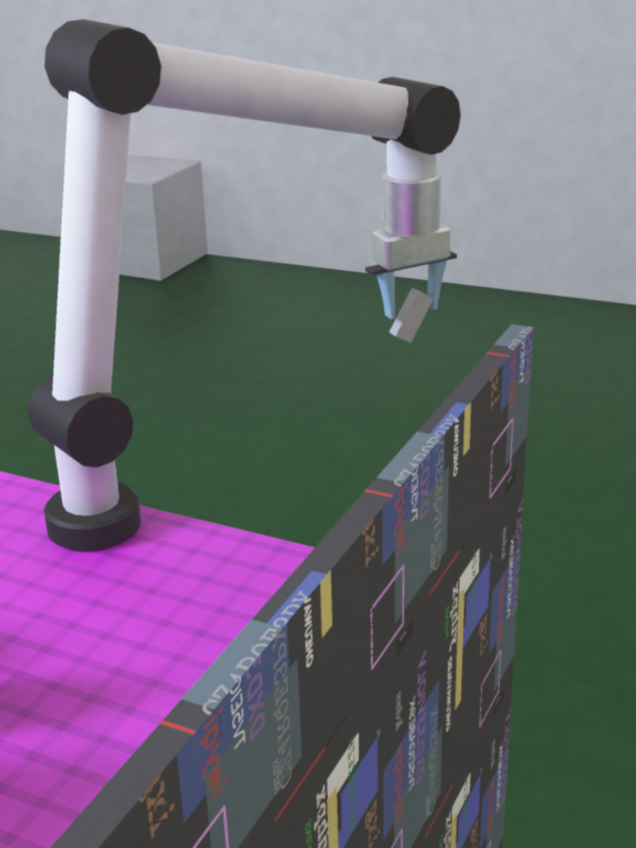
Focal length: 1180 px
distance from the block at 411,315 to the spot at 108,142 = 52 cm
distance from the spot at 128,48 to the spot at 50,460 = 184 cm
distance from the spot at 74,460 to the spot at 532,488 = 159 cm
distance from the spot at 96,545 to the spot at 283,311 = 245 cm
